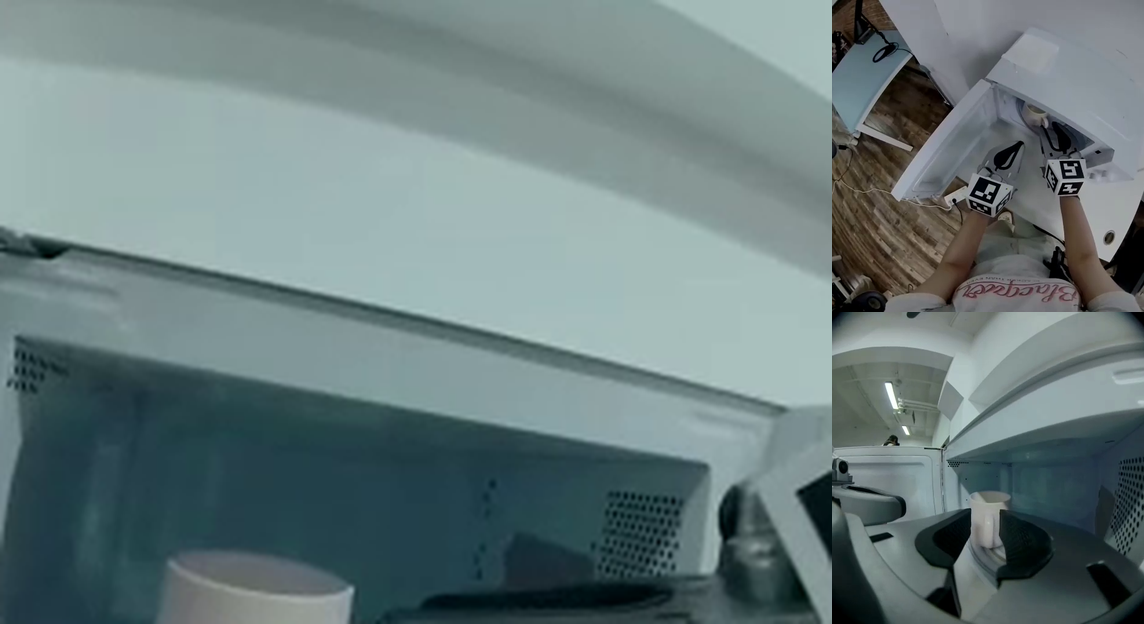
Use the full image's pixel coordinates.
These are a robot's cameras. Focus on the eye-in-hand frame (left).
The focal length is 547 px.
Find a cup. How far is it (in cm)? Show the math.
Pixel: (257, 614)
Edge pixels: (158, 615), (349, 615)
Size in the image = 349 - 158 = 191 px
True size ≈ 7.8 cm
Depth = focal length · true size / size in the image = 547 · 7.8 / 191 = 22.3 cm
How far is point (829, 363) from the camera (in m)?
0.702
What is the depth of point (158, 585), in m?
0.416
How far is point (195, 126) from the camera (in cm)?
54.2
